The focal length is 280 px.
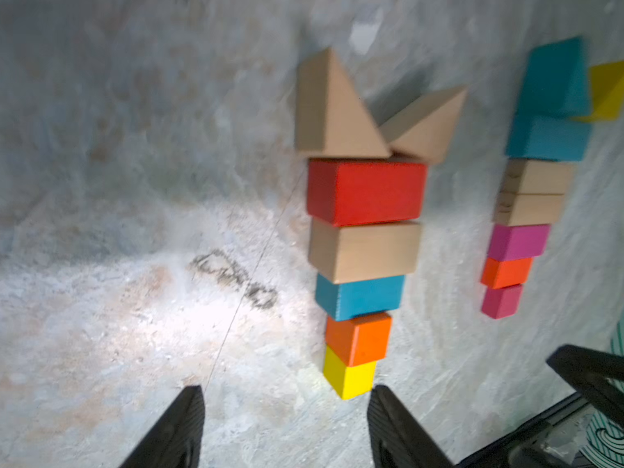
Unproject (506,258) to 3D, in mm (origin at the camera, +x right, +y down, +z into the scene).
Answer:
(162, 20, 251)

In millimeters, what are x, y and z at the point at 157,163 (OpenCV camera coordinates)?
(-69, -29, 117)

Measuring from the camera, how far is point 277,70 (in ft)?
0.440

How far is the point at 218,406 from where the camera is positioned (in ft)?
0.538

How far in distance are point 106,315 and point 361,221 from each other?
0.432 ft

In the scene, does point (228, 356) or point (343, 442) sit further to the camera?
point (343, 442)

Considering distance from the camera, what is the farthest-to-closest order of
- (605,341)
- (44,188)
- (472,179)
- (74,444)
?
(605,341) → (472,179) → (74,444) → (44,188)

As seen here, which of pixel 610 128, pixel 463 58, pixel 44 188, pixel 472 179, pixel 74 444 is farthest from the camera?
pixel 610 128

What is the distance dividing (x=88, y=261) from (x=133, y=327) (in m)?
0.038

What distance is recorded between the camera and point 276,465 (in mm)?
203

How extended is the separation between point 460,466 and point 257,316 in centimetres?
37.0

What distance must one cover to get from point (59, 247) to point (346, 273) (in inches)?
5.22

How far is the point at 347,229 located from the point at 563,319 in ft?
1.307

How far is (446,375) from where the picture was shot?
285 mm

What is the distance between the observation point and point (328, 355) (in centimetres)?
19.2

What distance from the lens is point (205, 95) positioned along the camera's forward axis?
121mm

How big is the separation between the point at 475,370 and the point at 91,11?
1.296ft

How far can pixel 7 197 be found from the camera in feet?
0.309

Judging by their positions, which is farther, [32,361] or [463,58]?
[463,58]

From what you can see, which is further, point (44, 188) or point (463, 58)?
point (463, 58)

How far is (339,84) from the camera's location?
0.398ft

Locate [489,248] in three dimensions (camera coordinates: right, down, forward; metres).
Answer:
(0.153, 0.013, 0.259)

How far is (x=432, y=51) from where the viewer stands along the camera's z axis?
0.177 meters
